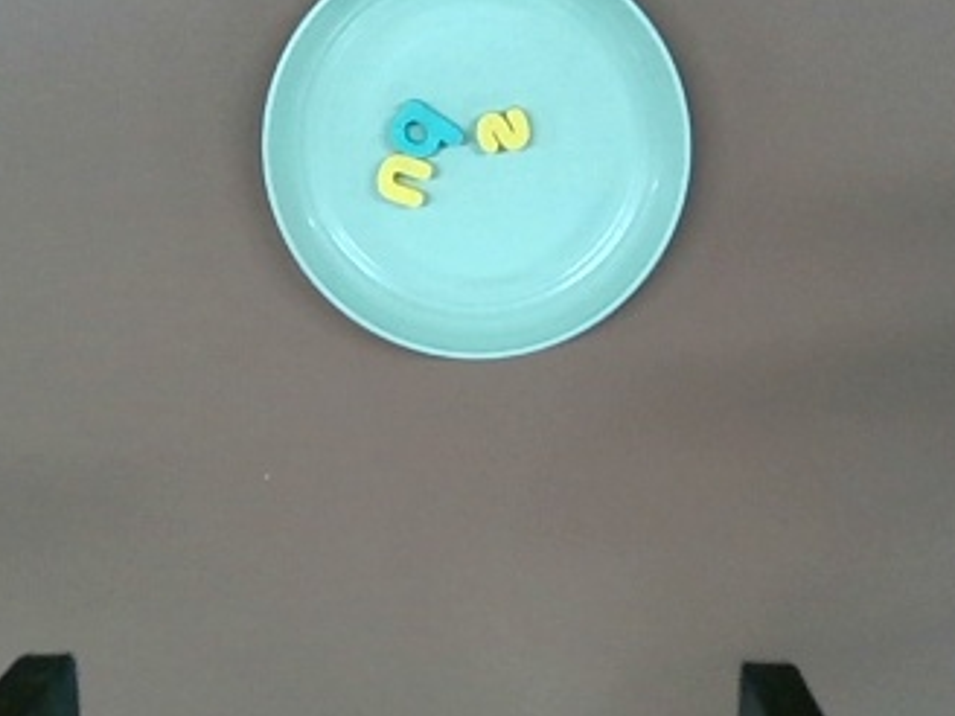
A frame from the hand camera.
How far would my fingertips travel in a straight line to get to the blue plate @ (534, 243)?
0.398 m
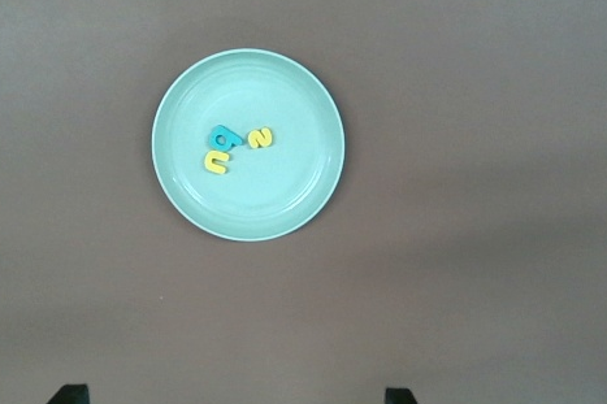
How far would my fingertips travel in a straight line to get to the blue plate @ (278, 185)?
0.396 m
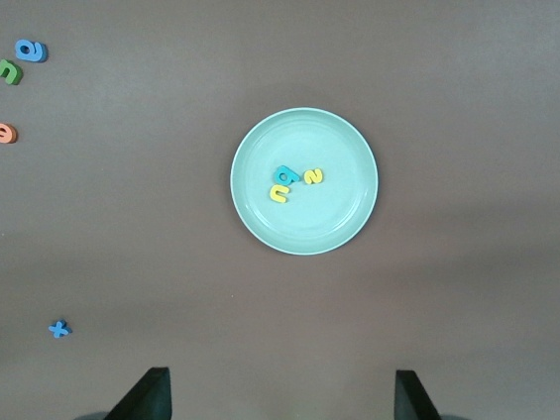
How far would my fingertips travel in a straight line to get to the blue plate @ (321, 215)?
0.396 m
